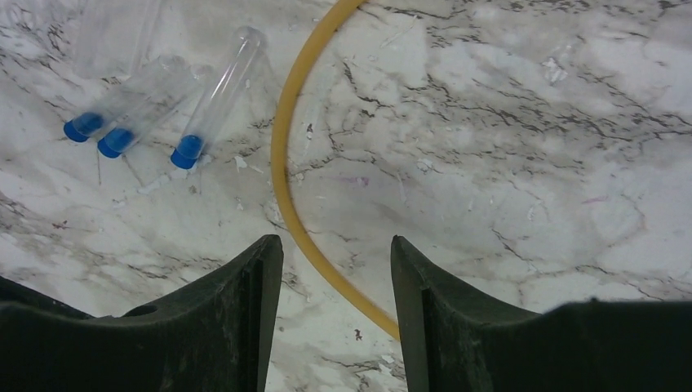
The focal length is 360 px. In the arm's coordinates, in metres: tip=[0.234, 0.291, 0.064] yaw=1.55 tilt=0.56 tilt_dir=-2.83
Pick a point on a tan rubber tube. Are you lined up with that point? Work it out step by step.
Tan rubber tube: at (325, 24)
Spot straight below the gripper: (357, 202)
Gap right in the image ≈ -0.014 m
Gap up in the image ≈ 0.089 m
Image right, in the arm's axes = (cos(yaw), sin(yaw)) = (cos(1.55), sin(1.55)) = (0.021, 1.000)
Image up, in the arm's axes = (-sin(yaw), cos(yaw)) = (-1.000, 0.021)
Move = gap right × image right + gap up × image up = -0.014 × (0.021, 1.000) + 0.089 × (-1.000, 0.021) = (-0.089, -0.012) m
Goal = tip + move = (0.234, 0.291) + (-0.089, -0.012) = (0.145, 0.279) m
Length of the move = √((-0.089)² + (-0.012)²) = 0.090 m
Lined up (within 0.02 m)? 0.090 ≥ 0.02, so no
